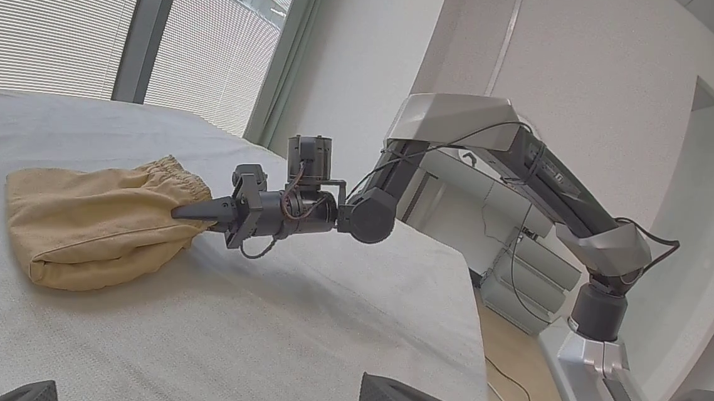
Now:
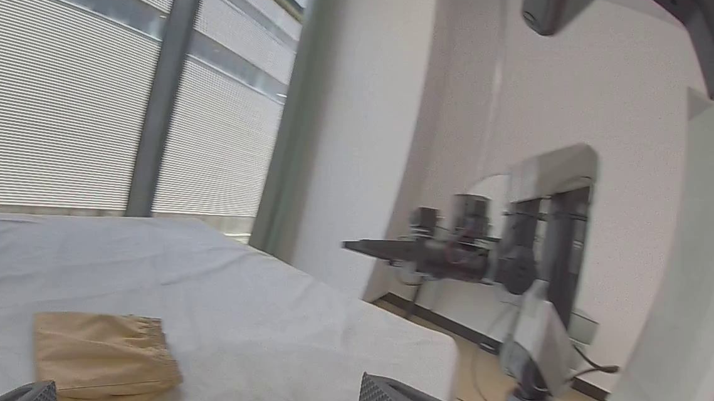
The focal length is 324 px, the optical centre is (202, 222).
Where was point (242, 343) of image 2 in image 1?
hidden
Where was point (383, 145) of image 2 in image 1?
[394, 61]
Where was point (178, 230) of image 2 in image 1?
[176, 118]
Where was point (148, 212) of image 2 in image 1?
[138, 101]
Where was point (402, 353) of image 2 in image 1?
[425, 262]
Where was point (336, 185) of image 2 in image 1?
[339, 97]
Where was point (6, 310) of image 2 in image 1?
out of view
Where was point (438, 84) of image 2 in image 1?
[454, 13]
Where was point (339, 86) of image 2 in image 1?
out of view
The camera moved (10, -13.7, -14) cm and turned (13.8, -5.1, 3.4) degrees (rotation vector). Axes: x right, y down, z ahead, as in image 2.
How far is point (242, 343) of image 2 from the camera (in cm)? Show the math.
Same point in image 1: hidden, so can't triangulate
Estimated depth ≈ 72.5 cm
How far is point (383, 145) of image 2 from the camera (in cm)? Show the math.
Same point in image 1: (394, 61)
Lens distortion: too large to triangulate
Estimated depth ≈ 189.8 cm
